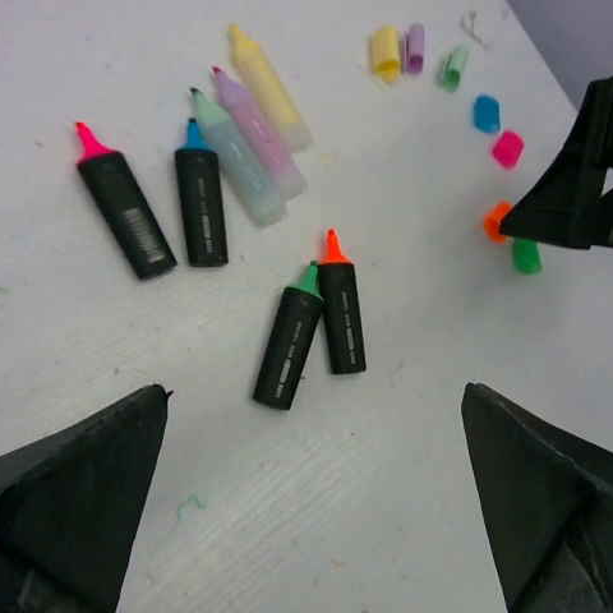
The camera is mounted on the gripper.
Which direction, left or right, aligns the end effector with the pink pen cap near [510, 146]?
[A] left
[B] right
-> [B]
how much left or right till im lined up with the orange cap near [489, 224]
[A] 134 mm to the left
[B] 134 mm to the right
-> [B]
Please report the distance between the lens and the pink pen cap near [510, 146].
[A] 975 mm
[B] 4276 mm
[C] 2041 mm
[D] 465 mm
-> [D]
